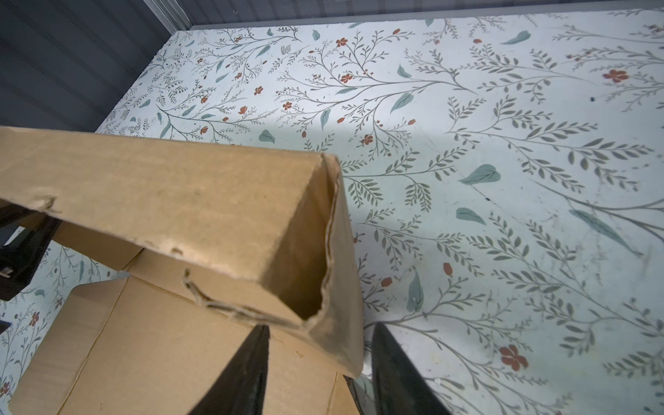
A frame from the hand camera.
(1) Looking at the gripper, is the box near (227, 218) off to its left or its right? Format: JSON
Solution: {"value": "left"}
